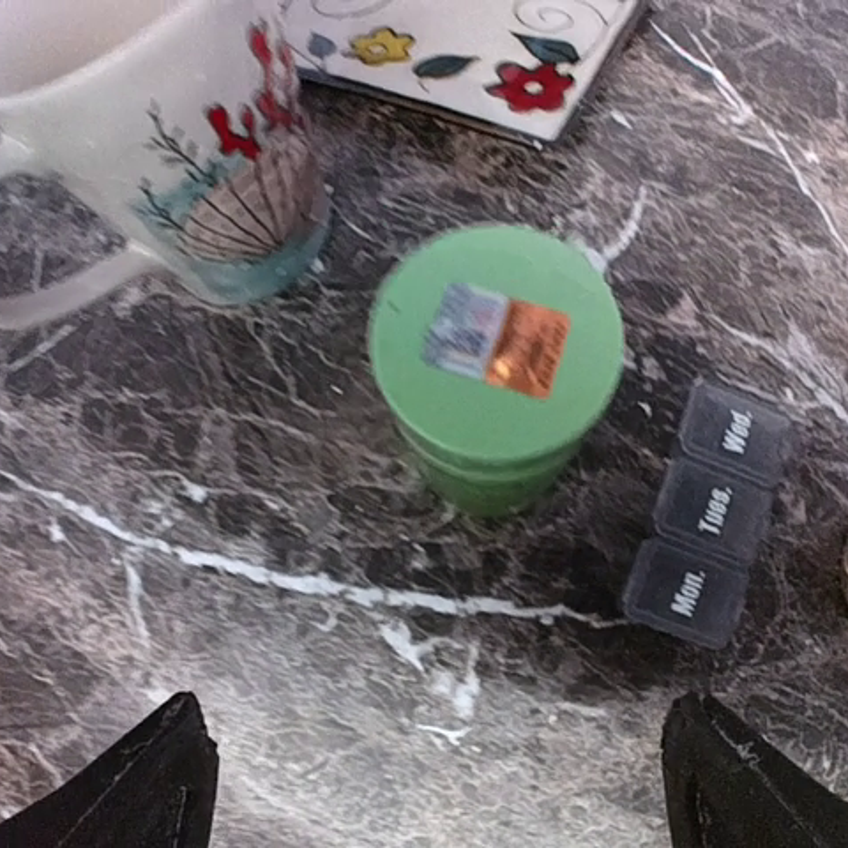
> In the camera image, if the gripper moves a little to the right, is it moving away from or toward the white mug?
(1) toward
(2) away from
2
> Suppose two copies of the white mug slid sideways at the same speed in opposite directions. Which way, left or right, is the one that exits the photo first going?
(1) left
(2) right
1
